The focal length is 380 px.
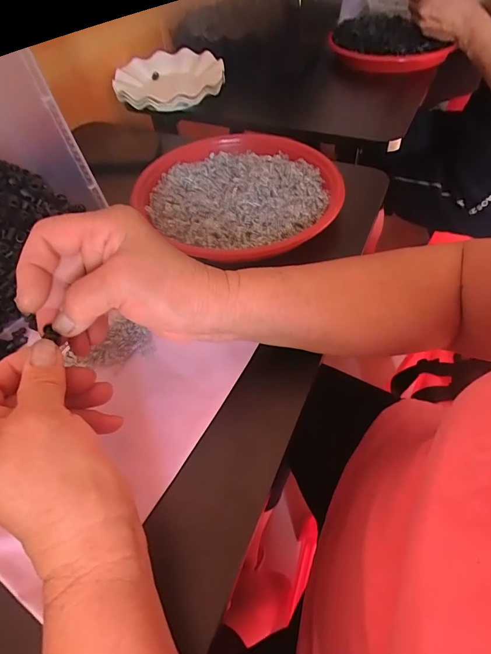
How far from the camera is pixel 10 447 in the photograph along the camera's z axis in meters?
0.173

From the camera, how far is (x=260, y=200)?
0.429 meters

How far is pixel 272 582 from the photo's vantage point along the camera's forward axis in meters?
0.715

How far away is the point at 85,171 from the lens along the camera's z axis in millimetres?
350

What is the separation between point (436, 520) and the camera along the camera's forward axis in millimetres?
193

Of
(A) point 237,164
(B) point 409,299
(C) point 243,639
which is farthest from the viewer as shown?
(C) point 243,639

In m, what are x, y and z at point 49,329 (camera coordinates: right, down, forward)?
(-0.125, 0.002, 0.241)

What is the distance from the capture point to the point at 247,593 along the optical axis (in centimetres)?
67.0

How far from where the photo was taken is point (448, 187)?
77.8 cm

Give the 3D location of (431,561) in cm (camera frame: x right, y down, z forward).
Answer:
(9.1, 11.5, 18.4)

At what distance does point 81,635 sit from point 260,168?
452 millimetres

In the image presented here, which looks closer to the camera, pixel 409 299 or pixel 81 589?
pixel 81 589

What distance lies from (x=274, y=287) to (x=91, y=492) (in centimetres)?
16.3

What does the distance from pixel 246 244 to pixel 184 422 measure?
197 millimetres

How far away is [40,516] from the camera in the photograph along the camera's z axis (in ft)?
0.552

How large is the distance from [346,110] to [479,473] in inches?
30.53

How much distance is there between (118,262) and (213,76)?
571 mm

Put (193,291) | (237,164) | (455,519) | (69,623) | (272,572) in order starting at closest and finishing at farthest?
(69,623), (455,519), (193,291), (237,164), (272,572)

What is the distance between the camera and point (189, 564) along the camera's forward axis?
259 mm

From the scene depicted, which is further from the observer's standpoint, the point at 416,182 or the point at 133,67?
the point at 416,182

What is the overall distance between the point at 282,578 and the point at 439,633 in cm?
70.5

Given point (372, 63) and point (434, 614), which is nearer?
point (434, 614)

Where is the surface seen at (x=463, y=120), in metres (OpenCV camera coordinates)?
(0.406, -0.384, 0.703)
